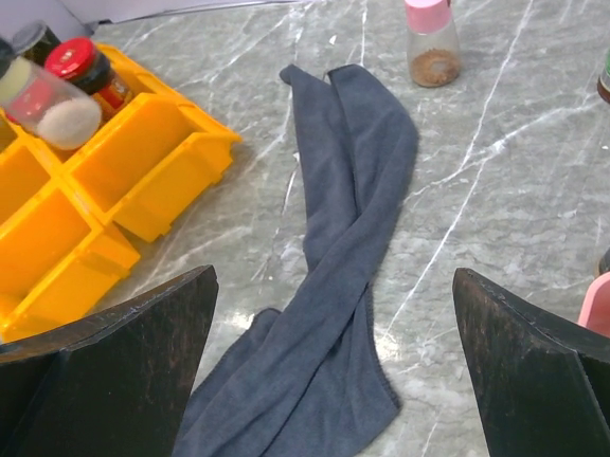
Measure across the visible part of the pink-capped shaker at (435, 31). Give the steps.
Actual size ~ 5.1 cm
Opposite edges: (409, 33), (455, 30)
Size in pixels = sqrt((455 - 409)**2 + (33 - 30)**2) = 46 px
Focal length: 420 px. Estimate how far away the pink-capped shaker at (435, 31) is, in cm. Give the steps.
Distance from the camera = focal length * actual size / size in pixels = 420 * 5.1 / 46 = 46.6 cm
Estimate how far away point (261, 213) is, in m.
0.491
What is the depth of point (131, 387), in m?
0.094
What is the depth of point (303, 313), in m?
0.394
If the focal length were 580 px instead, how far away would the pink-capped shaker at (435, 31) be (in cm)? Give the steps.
Distance from the camera = focal length * actual size / size in pixels = 580 * 5.1 / 46 = 64.3 cm
